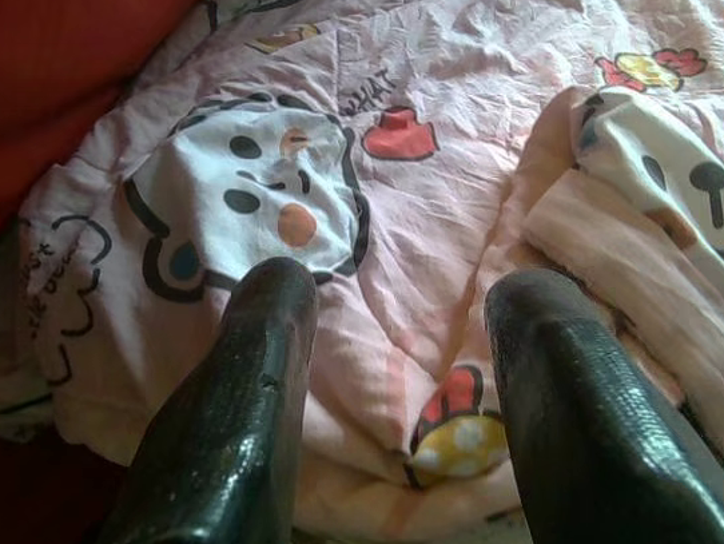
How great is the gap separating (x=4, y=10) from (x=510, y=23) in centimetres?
42.8

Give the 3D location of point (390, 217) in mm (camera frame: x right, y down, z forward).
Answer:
(20, -37, 368)

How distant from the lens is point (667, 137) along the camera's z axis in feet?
0.995

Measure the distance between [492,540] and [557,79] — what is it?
1.304 feet

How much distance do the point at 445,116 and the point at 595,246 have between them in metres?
0.196

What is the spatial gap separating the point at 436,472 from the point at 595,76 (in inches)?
16.48

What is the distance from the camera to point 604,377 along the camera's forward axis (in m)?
0.063

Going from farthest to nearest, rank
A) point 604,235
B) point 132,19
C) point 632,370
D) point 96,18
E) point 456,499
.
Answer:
point 132,19
point 96,18
point 604,235
point 456,499
point 632,370

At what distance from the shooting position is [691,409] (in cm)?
28.0

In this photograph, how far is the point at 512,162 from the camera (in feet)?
1.366

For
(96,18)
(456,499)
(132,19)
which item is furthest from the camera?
(132,19)

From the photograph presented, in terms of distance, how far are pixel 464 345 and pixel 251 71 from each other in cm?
29.0

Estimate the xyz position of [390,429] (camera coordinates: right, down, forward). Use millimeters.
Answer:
(14, 76, 260)

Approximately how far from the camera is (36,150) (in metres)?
0.393

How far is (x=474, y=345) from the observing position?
279mm

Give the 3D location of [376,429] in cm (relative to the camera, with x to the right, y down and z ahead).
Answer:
(0.7, 7.8, 26.5)

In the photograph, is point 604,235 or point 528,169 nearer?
point 604,235

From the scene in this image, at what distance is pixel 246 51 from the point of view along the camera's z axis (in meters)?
0.481

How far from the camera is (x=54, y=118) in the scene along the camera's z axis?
1.304 ft

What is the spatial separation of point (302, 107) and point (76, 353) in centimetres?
23.5

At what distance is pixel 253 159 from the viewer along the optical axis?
0.370 metres

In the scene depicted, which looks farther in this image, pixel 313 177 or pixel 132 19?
pixel 132 19

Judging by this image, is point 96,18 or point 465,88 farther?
point 465,88
